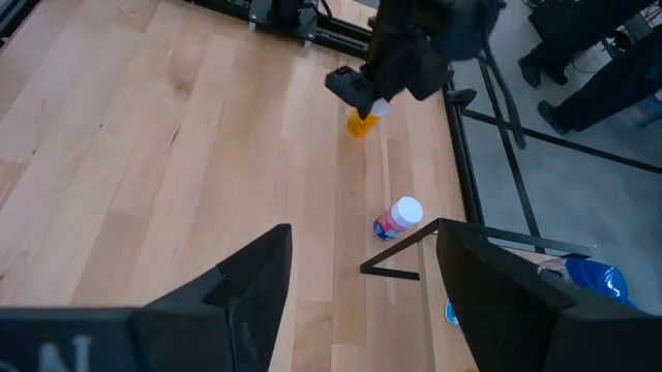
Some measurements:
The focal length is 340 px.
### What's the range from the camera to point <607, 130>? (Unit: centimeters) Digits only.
267.5

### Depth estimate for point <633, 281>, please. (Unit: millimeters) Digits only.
1852

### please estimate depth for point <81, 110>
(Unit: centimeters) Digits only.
43.1

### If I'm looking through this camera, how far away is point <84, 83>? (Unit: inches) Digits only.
17.7

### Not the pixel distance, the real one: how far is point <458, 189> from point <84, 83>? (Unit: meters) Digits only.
0.605

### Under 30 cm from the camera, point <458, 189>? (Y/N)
N

